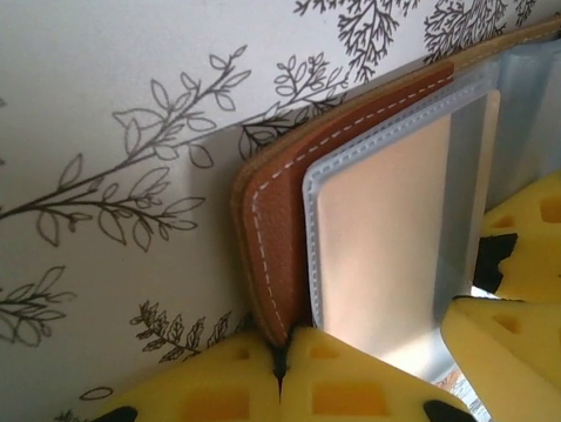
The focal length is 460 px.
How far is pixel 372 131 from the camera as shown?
78 mm

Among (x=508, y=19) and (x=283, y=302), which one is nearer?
(x=283, y=302)

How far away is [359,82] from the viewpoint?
0.080 m

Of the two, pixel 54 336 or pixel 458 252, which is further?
pixel 458 252

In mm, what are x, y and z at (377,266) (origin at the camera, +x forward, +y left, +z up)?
(94, -20, -11)

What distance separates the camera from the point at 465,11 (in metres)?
0.092

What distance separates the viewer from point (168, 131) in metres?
0.060

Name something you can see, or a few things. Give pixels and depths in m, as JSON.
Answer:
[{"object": "tan credit card", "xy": [385, 230], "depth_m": 0.091}]

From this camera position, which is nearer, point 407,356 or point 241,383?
point 241,383

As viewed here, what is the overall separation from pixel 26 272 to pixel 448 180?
0.082 meters

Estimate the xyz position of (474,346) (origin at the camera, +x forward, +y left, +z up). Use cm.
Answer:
(10.9, -4.5, -3.1)

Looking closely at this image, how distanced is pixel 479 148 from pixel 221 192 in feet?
0.212

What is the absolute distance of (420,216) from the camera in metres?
0.097

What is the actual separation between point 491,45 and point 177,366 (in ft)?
0.303

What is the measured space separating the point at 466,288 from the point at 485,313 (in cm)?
2.2

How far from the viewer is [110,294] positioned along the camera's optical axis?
6.5cm

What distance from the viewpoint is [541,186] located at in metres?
0.128

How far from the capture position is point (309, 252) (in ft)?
0.255
